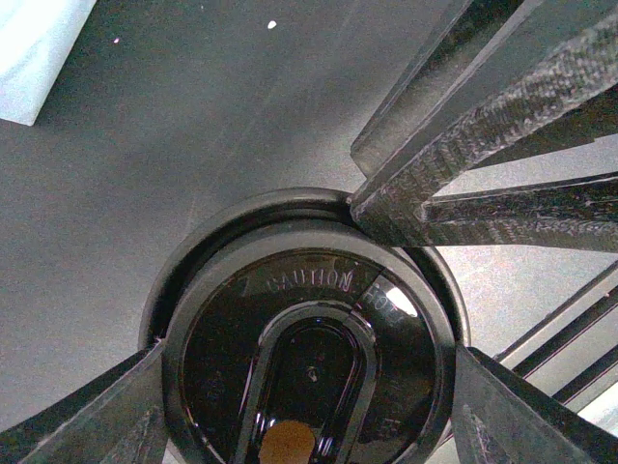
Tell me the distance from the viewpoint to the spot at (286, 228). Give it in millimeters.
88 millimeters
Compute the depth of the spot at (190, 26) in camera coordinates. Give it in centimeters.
19.4 centimeters
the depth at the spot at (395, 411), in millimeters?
91 millimeters
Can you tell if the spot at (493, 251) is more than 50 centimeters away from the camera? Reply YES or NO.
NO
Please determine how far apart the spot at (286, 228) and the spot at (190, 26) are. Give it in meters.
0.160 meters
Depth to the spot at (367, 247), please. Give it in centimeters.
8.6 centimeters
